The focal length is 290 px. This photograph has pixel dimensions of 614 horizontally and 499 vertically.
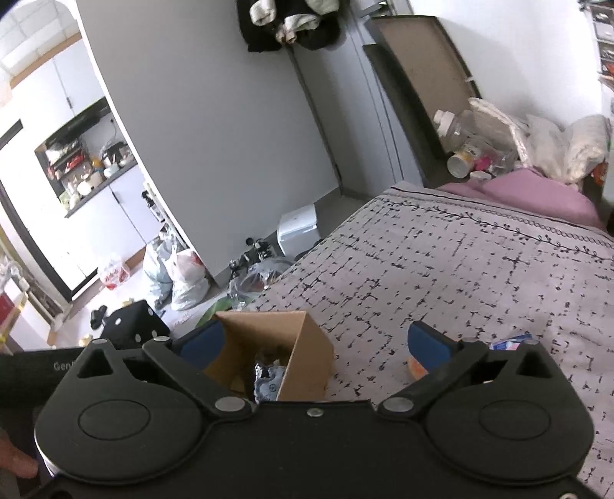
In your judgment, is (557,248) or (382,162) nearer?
(557,248)

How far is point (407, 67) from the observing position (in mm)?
581

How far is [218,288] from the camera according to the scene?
4.724 feet

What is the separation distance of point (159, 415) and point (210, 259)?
1440 millimetres

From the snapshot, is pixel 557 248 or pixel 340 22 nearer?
pixel 557 248

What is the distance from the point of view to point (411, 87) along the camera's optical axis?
58.5 cm

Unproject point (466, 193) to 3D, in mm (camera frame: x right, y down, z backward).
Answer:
(320, -127, -538)

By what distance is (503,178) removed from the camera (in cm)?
50.4

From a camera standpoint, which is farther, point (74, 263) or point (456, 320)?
point (74, 263)

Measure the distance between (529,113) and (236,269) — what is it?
1351mm

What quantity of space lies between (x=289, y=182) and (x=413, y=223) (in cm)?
112.6

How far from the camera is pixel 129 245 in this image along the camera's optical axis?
85.02 inches

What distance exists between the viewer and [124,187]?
1.973 meters

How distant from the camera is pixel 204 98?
1118 mm

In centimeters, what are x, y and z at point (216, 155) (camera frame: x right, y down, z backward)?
(-47.3, -46.8, -125.4)

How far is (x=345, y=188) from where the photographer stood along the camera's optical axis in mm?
1717

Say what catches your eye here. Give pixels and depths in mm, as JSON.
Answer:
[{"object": "pink pillow", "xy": [537, 196], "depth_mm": 428}, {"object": "blue packet", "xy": [510, 342], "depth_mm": 254}]

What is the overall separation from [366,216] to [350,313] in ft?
0.783
